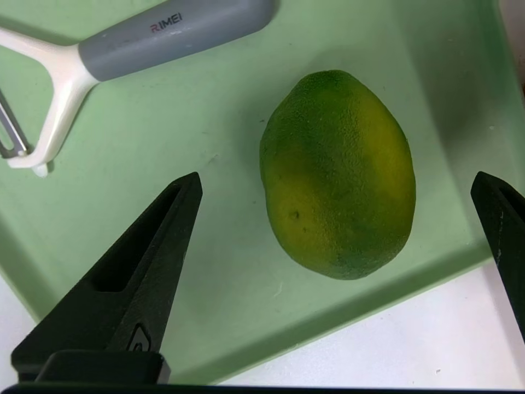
I'm about to grab the green fruit. How wide is it?
Answer: 57 mm.
How much does the green fruit measure along its longest side?
Answer: 82 mm.
Which is closer to where the photo was taken from, the peeler or the green tray?
Answer: The peeler.
distance camera the green fruit
Answer: 123 mm.
